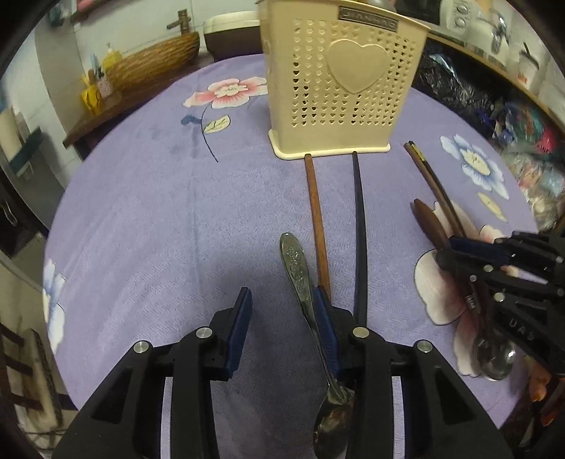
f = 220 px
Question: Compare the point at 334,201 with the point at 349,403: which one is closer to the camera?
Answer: Closer: the point at 349,403

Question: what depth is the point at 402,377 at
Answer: Somewhere near 64 millimeters.

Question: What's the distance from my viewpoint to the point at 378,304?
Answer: 126 millimeters from the camera.

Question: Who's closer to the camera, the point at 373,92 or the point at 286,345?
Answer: The point at 286,345, I think.

